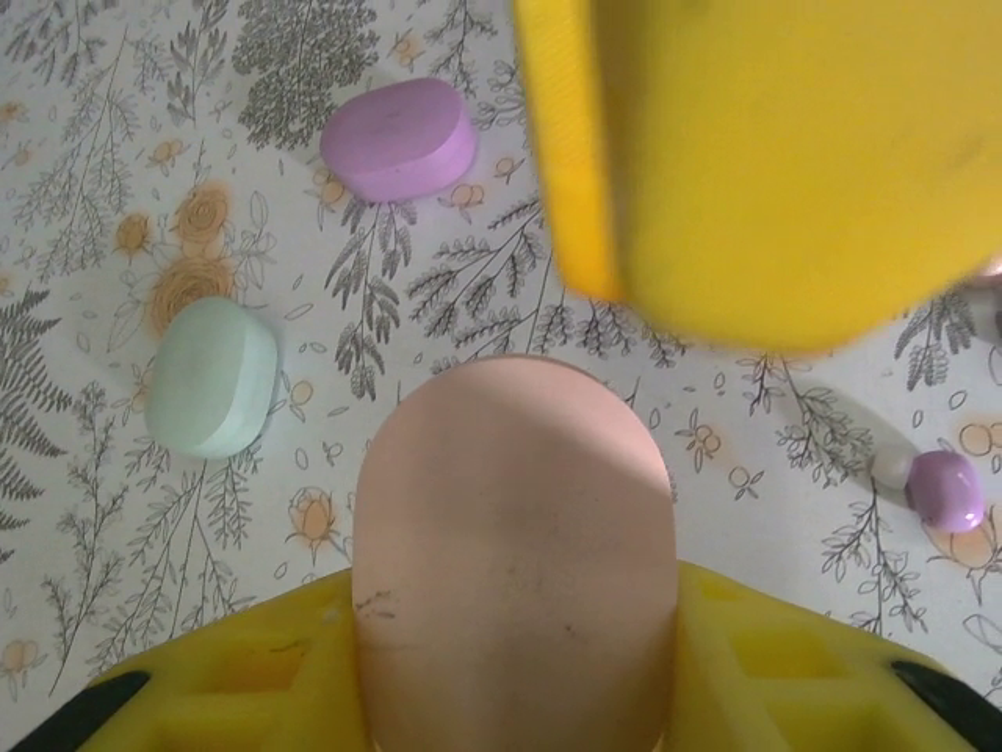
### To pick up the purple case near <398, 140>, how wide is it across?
5.7 centimetres

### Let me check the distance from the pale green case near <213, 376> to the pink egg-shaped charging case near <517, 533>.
17.9 centimetres

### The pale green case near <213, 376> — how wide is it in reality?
4.5 centimetres

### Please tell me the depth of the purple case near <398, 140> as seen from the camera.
22.5 centimetres

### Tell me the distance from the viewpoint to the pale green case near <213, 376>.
21.6 centimetres

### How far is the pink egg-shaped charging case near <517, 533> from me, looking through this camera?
7.3 centimetres

